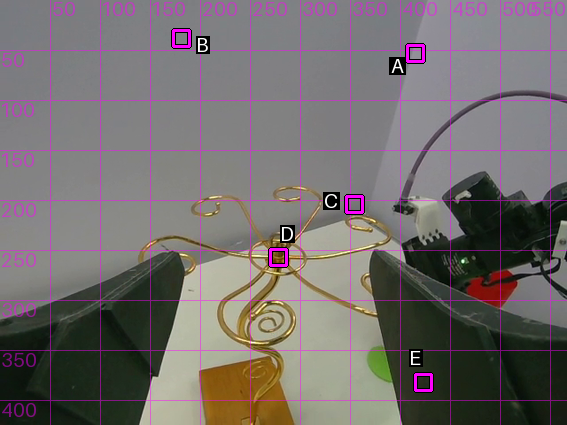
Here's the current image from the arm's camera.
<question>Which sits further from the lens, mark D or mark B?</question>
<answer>mark B</answer>
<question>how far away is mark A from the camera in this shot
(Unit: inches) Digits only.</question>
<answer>35.6</answer>
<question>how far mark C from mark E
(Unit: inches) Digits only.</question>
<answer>40.8</answer>
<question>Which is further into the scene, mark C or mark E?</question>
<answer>mark C</answer>
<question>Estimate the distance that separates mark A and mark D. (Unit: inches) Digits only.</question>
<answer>32.0</answer>
